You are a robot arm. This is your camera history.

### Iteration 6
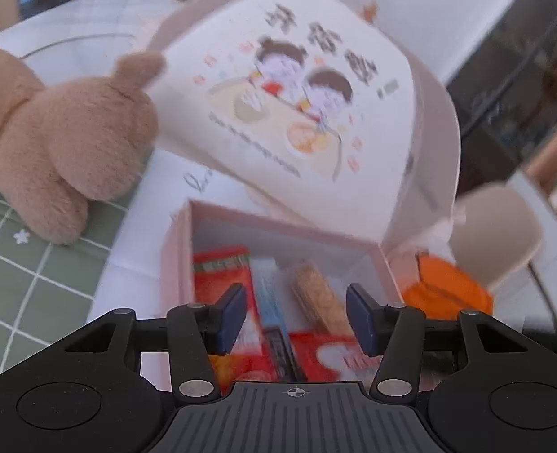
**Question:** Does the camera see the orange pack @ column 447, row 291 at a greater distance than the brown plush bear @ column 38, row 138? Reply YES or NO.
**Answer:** YES

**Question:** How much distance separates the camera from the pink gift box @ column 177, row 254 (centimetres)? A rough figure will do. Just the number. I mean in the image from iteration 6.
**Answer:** 22

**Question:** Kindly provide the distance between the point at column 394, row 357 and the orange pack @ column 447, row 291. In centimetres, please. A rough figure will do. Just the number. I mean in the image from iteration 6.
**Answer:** 31


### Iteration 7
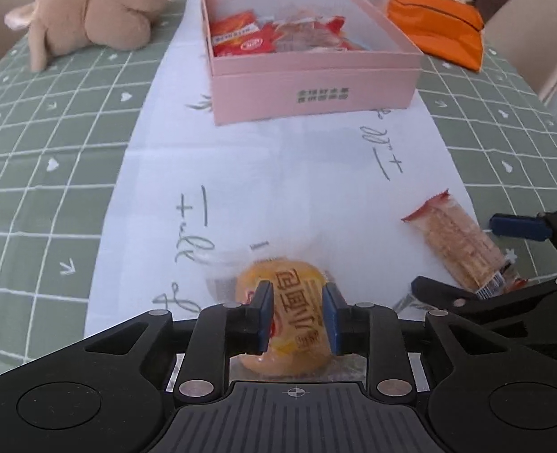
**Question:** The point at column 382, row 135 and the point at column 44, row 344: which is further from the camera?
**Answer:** point at column 382, row 135

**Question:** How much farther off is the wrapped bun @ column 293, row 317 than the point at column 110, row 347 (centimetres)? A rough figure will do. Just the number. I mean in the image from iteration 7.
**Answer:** 8

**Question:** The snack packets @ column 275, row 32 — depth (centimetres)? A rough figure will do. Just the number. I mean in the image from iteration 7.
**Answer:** 30


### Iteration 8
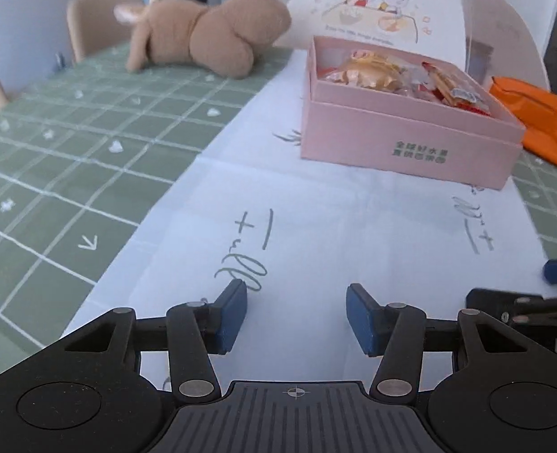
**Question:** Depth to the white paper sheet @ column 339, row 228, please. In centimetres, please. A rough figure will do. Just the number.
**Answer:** 21

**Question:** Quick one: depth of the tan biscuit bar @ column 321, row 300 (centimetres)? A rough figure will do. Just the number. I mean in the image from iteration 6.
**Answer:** 27

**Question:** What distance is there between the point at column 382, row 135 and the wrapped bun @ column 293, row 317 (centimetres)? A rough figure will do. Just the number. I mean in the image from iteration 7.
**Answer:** 21

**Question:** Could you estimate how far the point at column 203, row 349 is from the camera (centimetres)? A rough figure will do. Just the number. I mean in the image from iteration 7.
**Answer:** 8

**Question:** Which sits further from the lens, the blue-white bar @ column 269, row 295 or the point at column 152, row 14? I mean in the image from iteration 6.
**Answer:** point at column 152, row 14

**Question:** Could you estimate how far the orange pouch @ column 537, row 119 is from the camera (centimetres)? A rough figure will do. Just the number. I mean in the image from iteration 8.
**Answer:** 32

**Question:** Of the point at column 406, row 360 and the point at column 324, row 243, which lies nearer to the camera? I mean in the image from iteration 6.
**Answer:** point at column 406, row 360

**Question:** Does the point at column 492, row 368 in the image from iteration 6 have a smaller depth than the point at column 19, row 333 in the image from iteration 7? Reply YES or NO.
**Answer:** YES

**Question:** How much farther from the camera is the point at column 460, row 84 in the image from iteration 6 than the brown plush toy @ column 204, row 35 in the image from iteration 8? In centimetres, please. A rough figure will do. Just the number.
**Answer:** 120

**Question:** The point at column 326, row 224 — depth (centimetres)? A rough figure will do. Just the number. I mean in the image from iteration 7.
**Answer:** 24

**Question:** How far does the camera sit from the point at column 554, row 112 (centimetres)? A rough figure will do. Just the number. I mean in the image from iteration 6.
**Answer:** 112

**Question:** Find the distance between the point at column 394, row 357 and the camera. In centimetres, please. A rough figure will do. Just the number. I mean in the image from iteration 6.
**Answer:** 7

